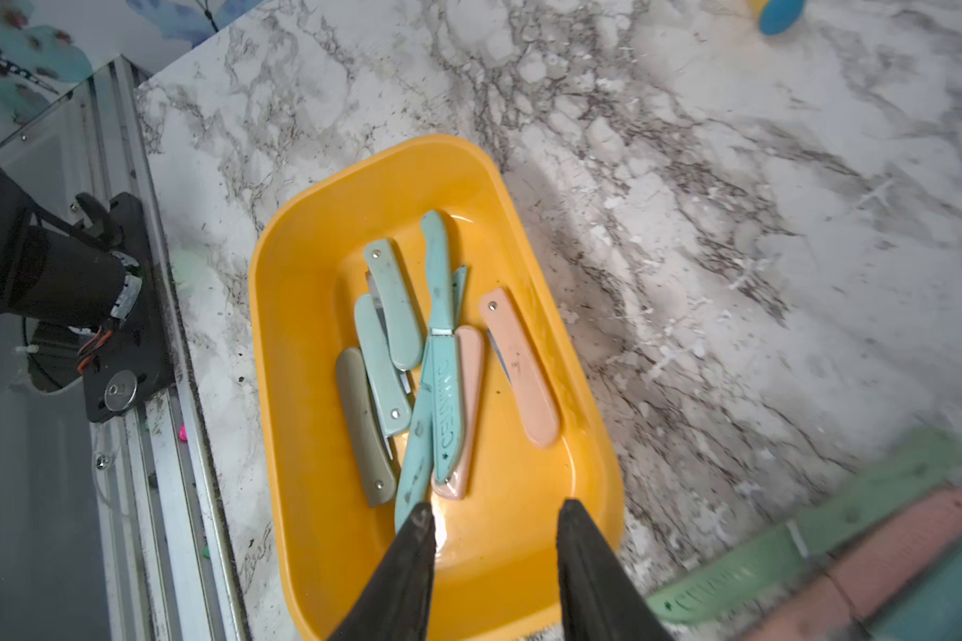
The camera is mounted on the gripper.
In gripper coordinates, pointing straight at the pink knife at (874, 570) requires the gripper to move down.
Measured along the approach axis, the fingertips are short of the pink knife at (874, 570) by 4.4 centimetres.
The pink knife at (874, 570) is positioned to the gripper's right.
